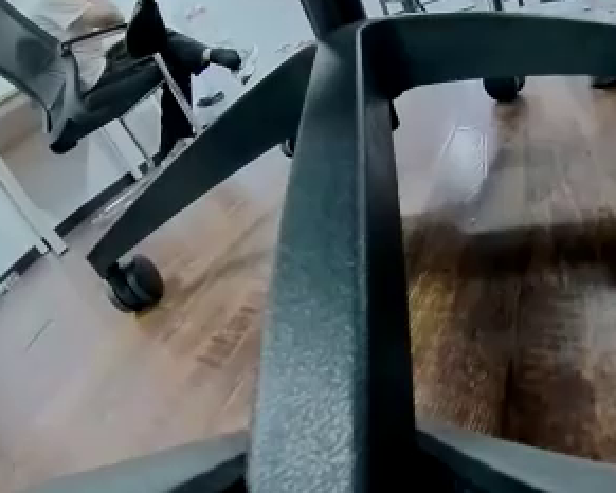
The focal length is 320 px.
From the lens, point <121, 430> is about 0.23 metres away.
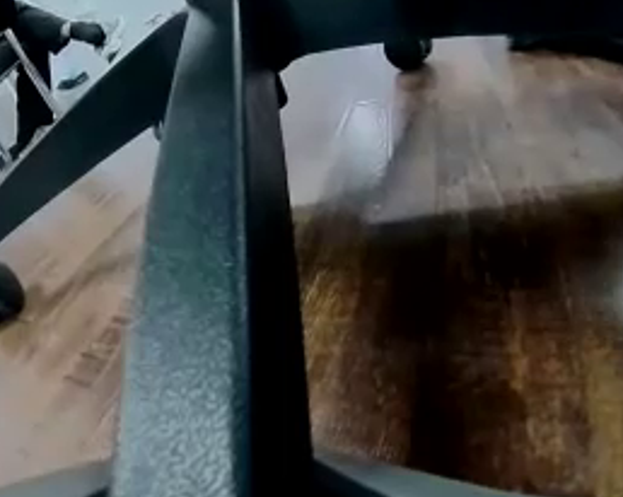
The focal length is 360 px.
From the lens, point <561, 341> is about 0.15 metres away.
